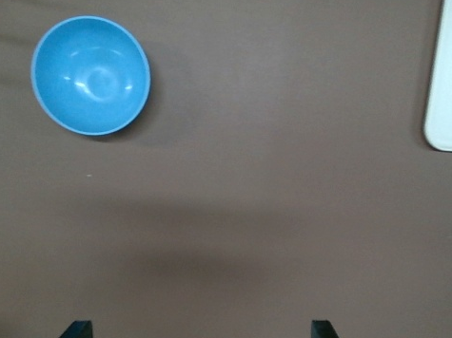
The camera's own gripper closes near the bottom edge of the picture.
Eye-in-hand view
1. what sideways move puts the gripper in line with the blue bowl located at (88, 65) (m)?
left: 0.162 metres
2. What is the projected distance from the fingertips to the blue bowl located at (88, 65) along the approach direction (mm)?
310 millimetres
